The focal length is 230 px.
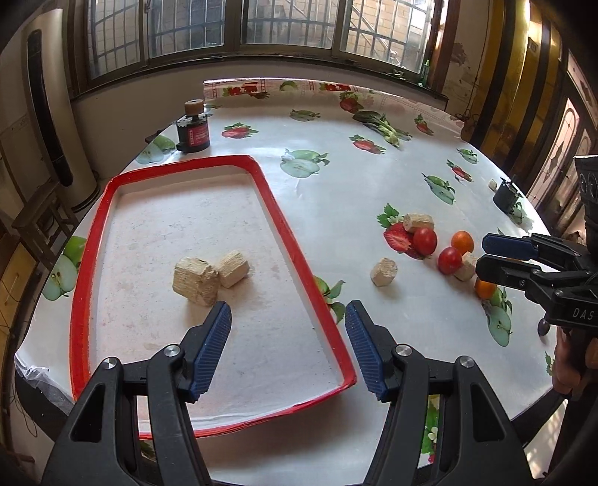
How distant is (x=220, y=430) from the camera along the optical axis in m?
0.098

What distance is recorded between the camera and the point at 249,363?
155 mm

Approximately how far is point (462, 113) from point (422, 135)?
3.566ft

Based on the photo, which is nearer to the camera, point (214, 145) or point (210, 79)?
point (214, 145)

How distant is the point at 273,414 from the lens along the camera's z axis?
11.4cm

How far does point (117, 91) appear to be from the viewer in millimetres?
1014

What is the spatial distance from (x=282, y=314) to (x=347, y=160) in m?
0.299

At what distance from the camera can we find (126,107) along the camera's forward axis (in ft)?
3.684

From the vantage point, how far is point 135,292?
0.576 ft

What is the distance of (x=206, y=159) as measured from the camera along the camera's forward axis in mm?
284

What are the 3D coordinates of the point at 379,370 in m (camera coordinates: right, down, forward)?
(0.032, 0.044, 0.067)

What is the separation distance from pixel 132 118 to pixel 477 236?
1921 millimetres

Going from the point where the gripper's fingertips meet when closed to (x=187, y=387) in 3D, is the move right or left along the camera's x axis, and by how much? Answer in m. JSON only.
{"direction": "left", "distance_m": 0.033}

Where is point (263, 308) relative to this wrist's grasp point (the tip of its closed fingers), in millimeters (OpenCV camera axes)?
(-20, 19, 57)

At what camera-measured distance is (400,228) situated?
27.2 centimetres

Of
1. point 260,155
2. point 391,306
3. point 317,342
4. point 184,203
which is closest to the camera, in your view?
point 317,342

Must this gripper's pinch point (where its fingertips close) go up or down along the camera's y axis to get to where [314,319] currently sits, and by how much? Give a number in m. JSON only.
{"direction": "down", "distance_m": 0.027}

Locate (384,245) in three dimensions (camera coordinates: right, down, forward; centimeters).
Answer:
(11.3, 0.1, 25.0)

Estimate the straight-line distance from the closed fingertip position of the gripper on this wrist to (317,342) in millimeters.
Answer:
66

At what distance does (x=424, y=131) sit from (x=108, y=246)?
2.758 ft

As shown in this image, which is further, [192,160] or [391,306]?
[192,160]

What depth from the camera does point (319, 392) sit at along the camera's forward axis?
146 millimetres

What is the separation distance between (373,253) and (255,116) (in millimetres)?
442

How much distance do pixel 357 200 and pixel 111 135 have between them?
1.933 meters

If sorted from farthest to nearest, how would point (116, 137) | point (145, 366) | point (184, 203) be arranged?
point (116, 137)
point (184, 203)
point (145, 366)

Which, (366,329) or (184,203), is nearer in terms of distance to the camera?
(366,329)

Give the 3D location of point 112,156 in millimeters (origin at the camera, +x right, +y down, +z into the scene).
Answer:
(-1463, -746, 1406)
